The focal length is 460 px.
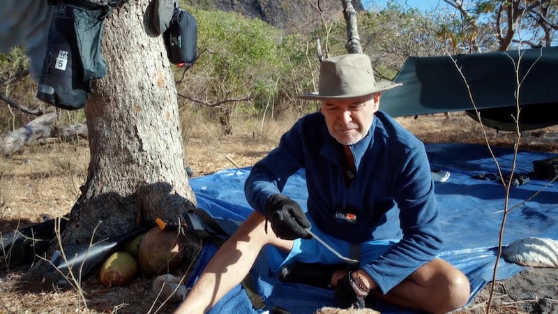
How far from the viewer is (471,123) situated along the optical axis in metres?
8.94

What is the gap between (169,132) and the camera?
9.32 feet

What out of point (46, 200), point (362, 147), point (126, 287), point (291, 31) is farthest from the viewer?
point (291, 31)

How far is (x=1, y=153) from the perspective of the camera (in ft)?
17.3

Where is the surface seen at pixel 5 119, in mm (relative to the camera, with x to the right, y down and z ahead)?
(-3956, -541, 6676)

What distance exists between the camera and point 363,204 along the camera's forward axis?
2068 mm

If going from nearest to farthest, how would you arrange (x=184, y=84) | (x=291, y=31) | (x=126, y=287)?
(x=126, y=287) < (x=184, y=84) < (x=291, y=31)

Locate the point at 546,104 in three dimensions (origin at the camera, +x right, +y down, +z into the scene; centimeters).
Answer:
(317, -62, 546)

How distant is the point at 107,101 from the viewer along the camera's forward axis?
266 centimetres

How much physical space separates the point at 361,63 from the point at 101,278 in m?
1.74

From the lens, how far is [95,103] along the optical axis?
2.68 metres

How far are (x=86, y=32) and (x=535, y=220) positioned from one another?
3200 mm

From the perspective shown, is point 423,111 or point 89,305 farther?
point 423,111

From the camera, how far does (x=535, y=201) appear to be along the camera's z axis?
3740 mm

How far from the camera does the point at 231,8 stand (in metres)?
37.5

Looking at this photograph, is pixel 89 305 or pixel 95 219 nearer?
pixel 89 305

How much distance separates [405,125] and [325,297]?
8.50m

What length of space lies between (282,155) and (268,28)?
37.6ft

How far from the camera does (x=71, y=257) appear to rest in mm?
2434

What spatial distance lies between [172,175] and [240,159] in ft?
10.3

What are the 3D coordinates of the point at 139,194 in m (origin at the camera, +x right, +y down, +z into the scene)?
(-0.84, 0.22, 2.78)

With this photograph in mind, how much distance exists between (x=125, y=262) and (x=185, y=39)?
1380 millimetres

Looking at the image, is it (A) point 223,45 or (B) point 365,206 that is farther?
(A) point 223,45
